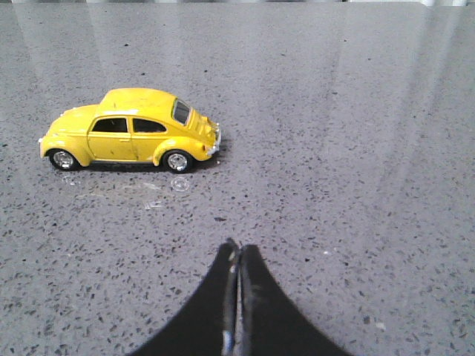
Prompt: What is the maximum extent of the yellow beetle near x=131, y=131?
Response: 10.8 cm

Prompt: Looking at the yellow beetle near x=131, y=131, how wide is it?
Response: 4.8 cm

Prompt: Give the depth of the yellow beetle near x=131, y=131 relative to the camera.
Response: 21.6 cm

